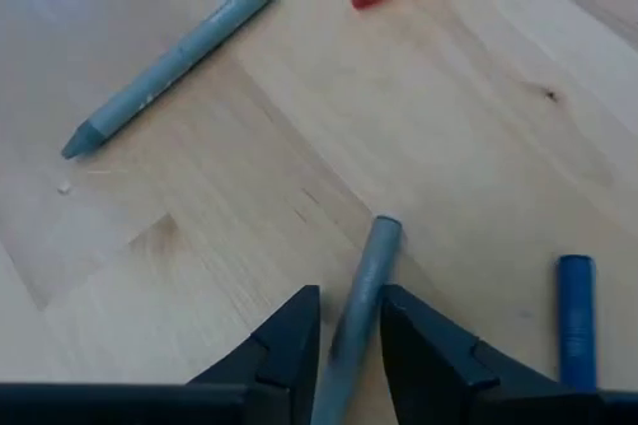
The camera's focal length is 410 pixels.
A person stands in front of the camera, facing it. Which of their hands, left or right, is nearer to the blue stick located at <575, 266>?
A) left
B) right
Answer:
A
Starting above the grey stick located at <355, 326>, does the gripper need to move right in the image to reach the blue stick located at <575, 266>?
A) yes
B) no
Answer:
A
